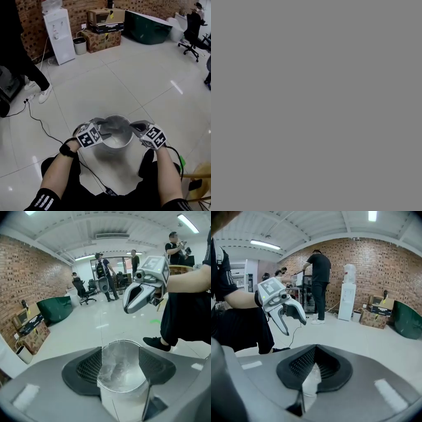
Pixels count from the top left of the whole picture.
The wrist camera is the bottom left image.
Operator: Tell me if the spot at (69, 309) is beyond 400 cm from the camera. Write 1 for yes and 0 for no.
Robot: 0
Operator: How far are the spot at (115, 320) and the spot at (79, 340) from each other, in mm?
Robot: The distance is about 623 mm.
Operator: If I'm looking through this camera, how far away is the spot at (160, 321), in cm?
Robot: Its depth is about 73.8 cm.
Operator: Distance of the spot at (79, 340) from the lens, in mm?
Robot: About 876 mm.
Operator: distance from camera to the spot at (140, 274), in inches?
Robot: The camera is 5.9 in from the spot at (140, 274).
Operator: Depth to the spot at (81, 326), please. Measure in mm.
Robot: Looks like 1204 mm.
